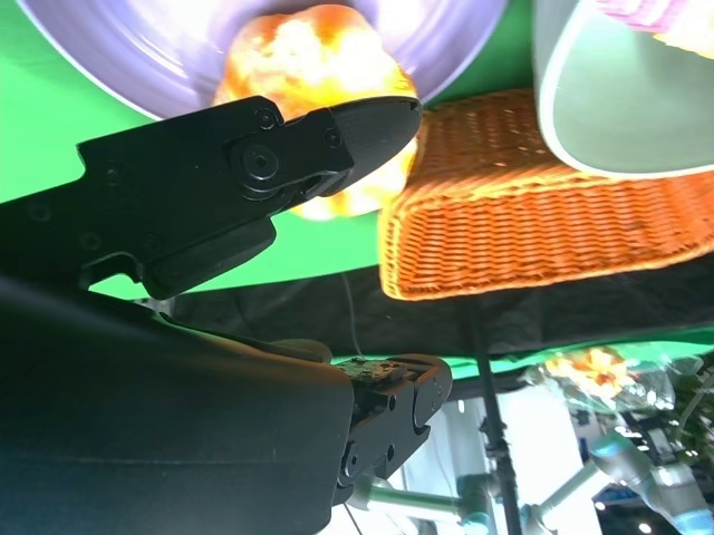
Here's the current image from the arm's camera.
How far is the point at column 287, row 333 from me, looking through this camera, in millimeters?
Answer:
828 mm
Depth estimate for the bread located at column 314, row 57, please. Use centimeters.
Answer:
19.2 cm
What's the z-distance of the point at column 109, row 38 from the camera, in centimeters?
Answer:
20.3 cm
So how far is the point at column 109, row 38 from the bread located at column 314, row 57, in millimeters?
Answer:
100 mm
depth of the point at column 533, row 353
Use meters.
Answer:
0.907 m
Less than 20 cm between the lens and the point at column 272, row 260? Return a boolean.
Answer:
false
